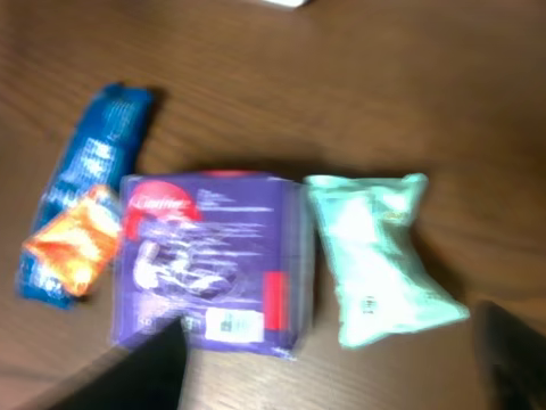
Would panning the wrist camera slightly right bring the green packet at (393, 300) nearer the image centre?
(A) no
(B) yes
B
After a quarter turn clockwise of the image, which of the purple pack at (216, 257) or the white label at (233, 326) lies closer to the right edge?
(A) the white label
(B) the purple pack
B
Seen from the camera, does reaching the green packet at (393, 300) from its right put the hand between the white label at (233, 326) and the green packet at (393, 300)?
(A) yes
(B) no
B
Of the gripper's left or right sides in the wrist camera view, which one has the purple pack at (216, 257)?
(A) left
(B) right
A
